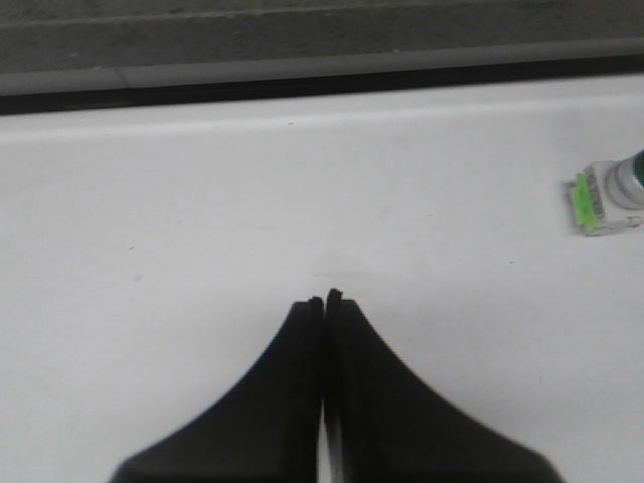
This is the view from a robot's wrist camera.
The depth of the spot at pixel (66, 431) is 28.0 centimeters.
The distance from the camera to the spot at pixel (609, 44) comes out to 31.5 centimeters.
In this image, the depth of the spot at pixel (121, 105) is roughly 33.5 centimeters.
From the lens, the spot at pixel (521, 257) is about 31.7 centimeters away.
The actual distance between the spot at pixel (66, 431) and the spot at pixel (349, 159) is close to 23.3 centimeters.
The spot at pixel (349, 159) lies at roughly 33.1 centimeters from the camera.
